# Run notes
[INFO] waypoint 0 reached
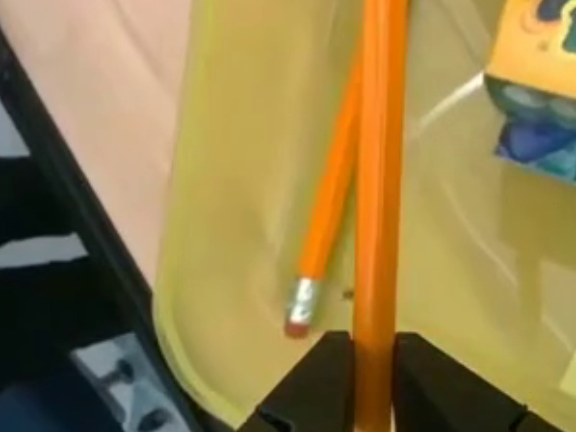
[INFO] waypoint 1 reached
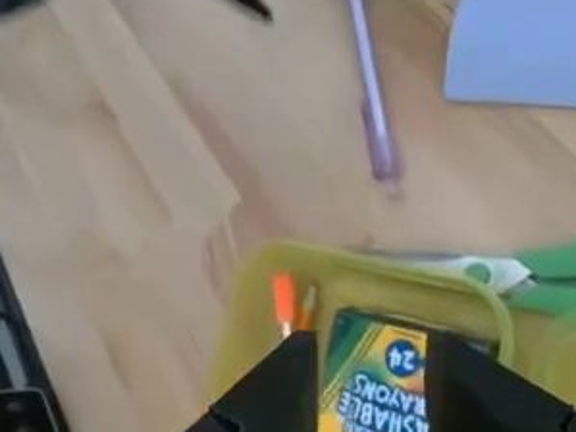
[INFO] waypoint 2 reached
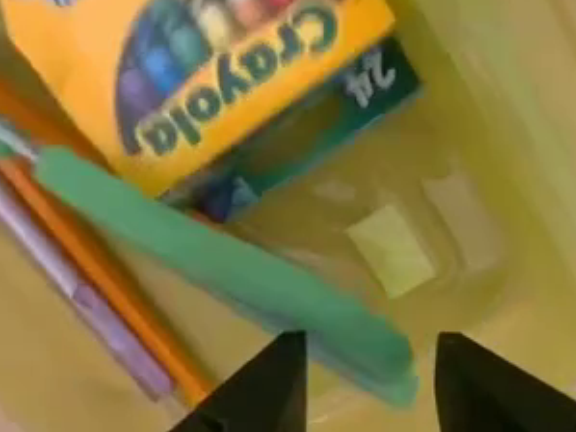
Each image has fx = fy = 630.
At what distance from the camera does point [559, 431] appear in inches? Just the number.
3
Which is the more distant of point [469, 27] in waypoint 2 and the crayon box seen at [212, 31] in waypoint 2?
point [469, 27] in waypoint 2
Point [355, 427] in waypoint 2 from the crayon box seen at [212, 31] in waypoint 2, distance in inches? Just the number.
5
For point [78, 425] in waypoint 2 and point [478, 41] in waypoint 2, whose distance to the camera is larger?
point [78, 425] in waypoint 2
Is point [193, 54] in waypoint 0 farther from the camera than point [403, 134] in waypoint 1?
No
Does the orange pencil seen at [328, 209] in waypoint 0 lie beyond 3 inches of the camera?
Yes
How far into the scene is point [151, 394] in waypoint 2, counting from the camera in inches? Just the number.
7
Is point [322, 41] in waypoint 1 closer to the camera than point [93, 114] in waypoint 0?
No
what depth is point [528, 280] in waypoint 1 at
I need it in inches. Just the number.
10
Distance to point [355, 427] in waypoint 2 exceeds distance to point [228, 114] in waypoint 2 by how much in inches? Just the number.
2
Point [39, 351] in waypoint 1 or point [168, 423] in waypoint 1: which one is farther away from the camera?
point [39, 351] in waypoint 1
